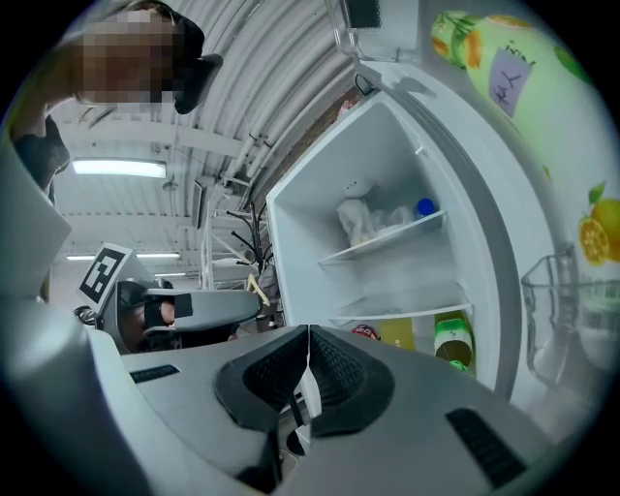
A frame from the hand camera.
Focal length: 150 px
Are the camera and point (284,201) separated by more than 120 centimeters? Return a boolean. False
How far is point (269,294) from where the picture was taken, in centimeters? 71.1 centimeters
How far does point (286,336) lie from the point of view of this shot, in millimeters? 86 millimeters
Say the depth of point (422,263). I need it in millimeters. 485 millimeters
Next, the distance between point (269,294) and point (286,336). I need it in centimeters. 67.5 centimeters
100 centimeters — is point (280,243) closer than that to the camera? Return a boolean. True
